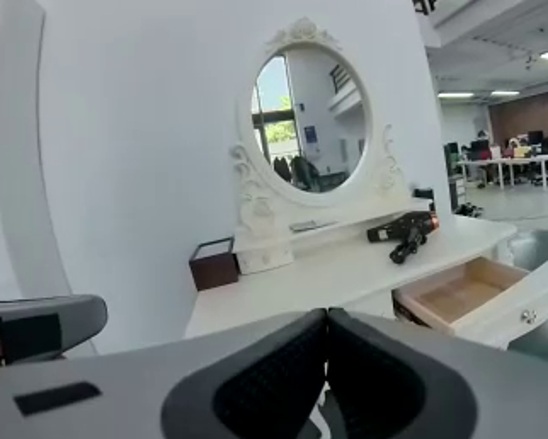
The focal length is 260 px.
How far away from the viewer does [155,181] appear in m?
0.849

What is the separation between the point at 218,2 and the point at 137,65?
37.3cm

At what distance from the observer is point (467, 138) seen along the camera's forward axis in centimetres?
416.9

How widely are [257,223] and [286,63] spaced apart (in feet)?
1.972

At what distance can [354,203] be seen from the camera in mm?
941

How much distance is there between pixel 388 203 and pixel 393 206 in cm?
4.9

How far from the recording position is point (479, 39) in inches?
88.25

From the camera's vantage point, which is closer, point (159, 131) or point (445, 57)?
point (159, 131)

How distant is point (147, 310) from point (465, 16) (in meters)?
3.800

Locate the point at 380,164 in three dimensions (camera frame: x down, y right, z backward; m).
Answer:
(-0.214, 0.413, -0.929)

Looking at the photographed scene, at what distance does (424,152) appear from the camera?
39.01 inches

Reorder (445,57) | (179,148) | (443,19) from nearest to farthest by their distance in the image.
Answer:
(179,148), (443,19), (445,57)

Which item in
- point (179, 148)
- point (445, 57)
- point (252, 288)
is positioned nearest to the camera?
point (252, 288)

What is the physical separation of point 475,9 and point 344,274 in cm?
327.4

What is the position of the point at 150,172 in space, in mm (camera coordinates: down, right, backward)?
(-147, -416, -840)

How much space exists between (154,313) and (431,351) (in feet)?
3.286

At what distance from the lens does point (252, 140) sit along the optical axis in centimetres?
85.7

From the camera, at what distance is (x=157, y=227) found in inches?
34.37

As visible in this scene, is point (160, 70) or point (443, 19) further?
point (443, 19)

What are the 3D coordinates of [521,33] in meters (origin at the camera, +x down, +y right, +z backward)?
(-2.517, 3.278, -1.914)

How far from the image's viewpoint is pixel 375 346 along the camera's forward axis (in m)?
0.079

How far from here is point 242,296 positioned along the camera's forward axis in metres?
0.679

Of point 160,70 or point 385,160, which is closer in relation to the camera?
point 160,70
